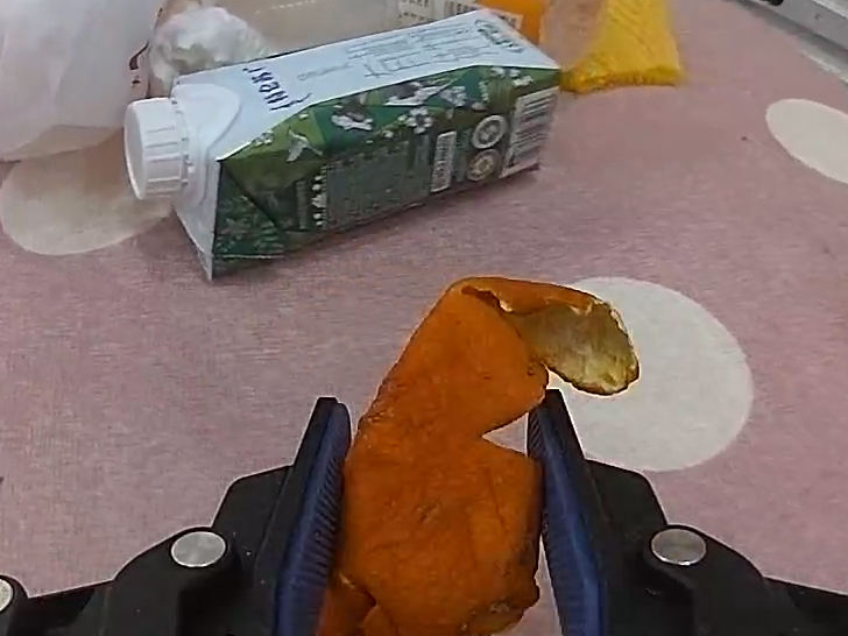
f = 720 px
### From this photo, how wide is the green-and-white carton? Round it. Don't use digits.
Five centimetres

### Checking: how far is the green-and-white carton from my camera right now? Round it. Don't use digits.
Eighteen centimetres

